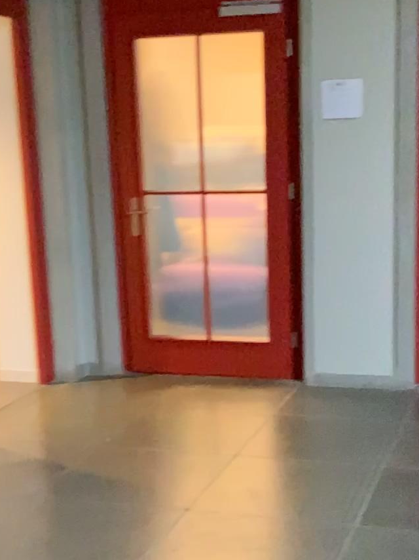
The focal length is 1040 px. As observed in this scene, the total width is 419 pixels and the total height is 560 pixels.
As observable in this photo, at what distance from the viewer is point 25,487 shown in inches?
173

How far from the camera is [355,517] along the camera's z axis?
156 inches

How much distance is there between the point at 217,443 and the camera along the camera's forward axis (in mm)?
4885

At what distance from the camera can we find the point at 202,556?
3.67 metres
